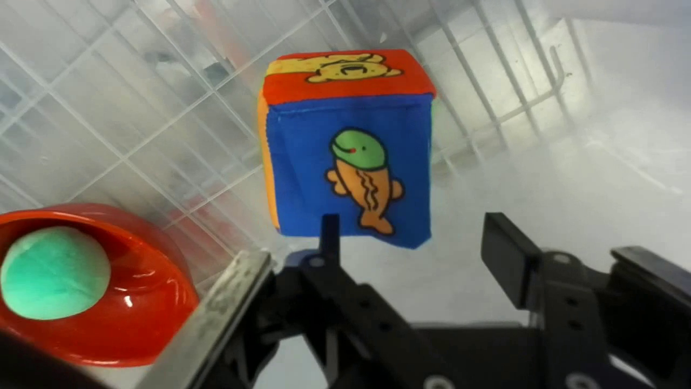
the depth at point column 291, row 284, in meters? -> 0.121 meters
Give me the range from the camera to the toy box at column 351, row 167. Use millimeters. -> 167 millimeters
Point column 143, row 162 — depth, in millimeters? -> 284 millimeters
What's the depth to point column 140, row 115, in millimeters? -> 264 millimeters
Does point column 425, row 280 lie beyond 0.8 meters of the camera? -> No
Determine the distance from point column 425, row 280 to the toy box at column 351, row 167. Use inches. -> 8.3 inches
